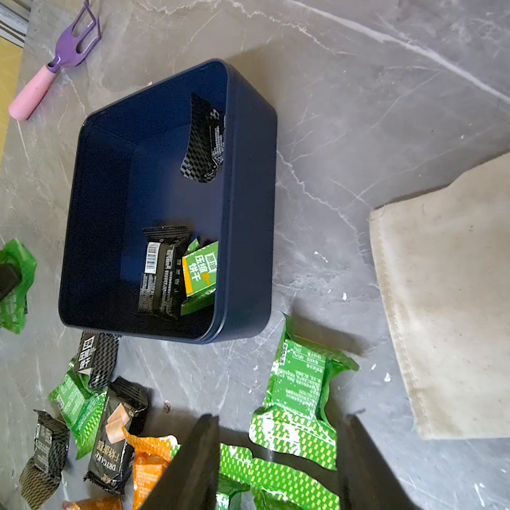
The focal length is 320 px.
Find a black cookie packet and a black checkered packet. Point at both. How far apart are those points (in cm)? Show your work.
Black cookie packet: at (126, 395), depth ≈ 29.9 cm
Black checkered packet: at (203, 159), depth ≈ 26.7 cm
Difference in the image plane ≈ 21.0 cm
Depth difference = 29.9 - 26.7 = 3.2 cm
Distance = sqrt(difference in the image plane^2 + depth difference^2) = sqrt(21.0^2 + 3.2^2) = 21.2 cm
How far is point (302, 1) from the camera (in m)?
0.28
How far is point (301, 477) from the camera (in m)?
0.21
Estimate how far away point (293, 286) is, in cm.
24.0
